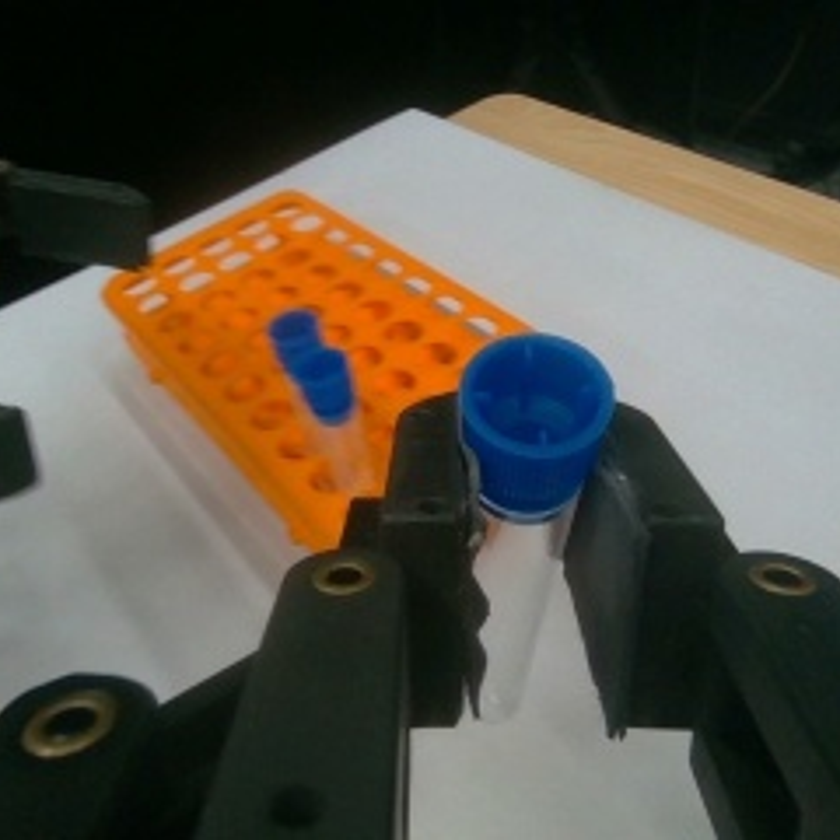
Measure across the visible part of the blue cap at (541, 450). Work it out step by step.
Real size ≈ 1.9 cm
Endpoints: (531, 334), (547, 515)
Size in the image = sqrt((547 - 531)^2 + (515 - 334)^2) = 182 px
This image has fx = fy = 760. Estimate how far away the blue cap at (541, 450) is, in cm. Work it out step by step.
Depth = focal length * real size / size in the image = 760 * 1.9 / 182 = 7.9 cm
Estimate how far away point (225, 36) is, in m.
1.09
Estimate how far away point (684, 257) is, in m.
0.42
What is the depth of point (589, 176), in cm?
52.8
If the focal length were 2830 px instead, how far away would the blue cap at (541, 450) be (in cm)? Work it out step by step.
Depth = focal length * real size / size in the image = 2830 * 1.9 / 182 = 29.5 cm
